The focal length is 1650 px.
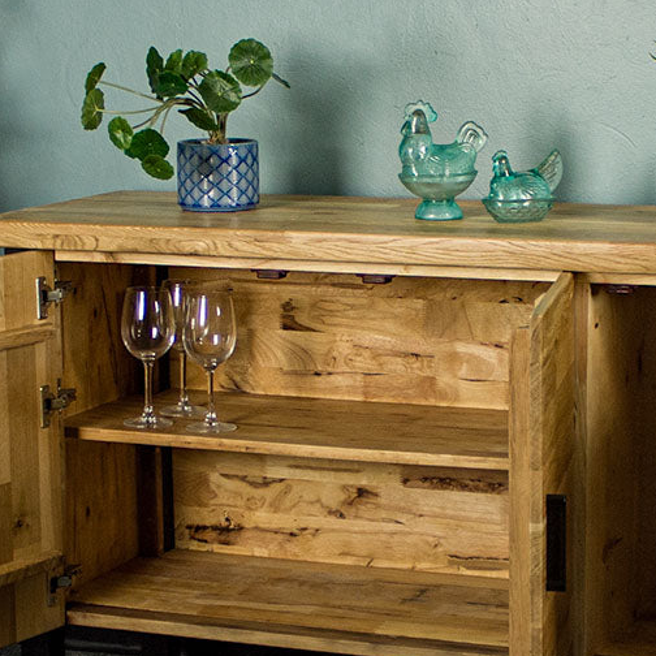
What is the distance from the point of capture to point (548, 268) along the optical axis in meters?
2.59

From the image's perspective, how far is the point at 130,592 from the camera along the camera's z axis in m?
3.06

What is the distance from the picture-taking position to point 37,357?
2.86m

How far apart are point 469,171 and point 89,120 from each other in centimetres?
71

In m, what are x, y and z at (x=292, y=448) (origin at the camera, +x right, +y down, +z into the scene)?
(-0.06, 0.21, 2.83)

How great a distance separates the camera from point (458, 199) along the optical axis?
319 centimetres

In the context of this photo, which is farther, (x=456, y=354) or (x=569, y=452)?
(x=456, y=354)

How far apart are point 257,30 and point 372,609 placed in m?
1.17

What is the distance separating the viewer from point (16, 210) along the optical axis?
3.52m

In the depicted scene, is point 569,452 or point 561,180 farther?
point 561,180

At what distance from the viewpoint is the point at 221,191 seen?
9.90 feet

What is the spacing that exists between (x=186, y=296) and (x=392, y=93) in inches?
24.8

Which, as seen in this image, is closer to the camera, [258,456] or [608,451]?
[608,451]

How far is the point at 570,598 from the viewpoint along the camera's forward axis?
8.85 ft

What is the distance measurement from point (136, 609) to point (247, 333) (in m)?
0.62

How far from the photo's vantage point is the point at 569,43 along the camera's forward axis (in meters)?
3.09

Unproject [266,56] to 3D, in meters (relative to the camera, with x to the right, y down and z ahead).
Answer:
(-0.11, -0.49, 3.04)

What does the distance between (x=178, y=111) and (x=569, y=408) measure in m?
1.04

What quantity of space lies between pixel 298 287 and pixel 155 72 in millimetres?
522

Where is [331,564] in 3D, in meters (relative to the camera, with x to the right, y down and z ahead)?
(0.01, 0.47, 3.28)

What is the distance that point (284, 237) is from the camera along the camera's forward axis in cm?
272
